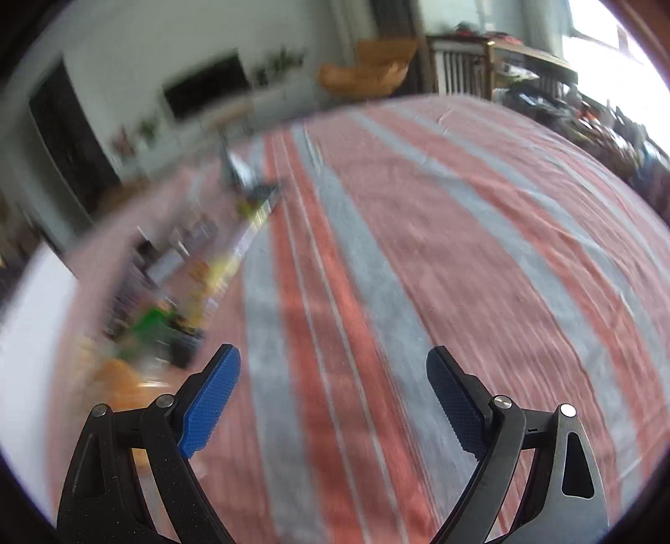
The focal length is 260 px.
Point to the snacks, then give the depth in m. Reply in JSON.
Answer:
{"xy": [151, 325], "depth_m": 0.167}

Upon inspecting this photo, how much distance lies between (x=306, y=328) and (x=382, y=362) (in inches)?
2.01

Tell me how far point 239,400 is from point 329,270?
0.344ft

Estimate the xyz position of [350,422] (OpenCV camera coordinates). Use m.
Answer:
(0.010, 0.072, 0.115)

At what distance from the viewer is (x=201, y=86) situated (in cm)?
185.3

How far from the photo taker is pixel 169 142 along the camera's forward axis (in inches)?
80.76

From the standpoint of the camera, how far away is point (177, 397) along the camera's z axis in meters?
0.069

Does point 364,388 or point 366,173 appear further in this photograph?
point 366,173

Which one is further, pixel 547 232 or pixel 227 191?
pixel 227 191

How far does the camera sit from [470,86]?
128.9cm

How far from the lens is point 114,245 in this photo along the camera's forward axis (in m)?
0.322

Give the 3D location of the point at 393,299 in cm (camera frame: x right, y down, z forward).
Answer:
(3.8, 1.4, 15.5)

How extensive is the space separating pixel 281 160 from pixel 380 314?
27.2 cm

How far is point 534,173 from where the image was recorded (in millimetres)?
207

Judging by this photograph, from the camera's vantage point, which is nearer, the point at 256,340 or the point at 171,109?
the point at 256,340

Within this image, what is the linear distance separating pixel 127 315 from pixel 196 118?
2.690 m

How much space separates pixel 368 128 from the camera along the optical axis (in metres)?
0.346

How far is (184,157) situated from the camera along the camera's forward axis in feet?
7.282
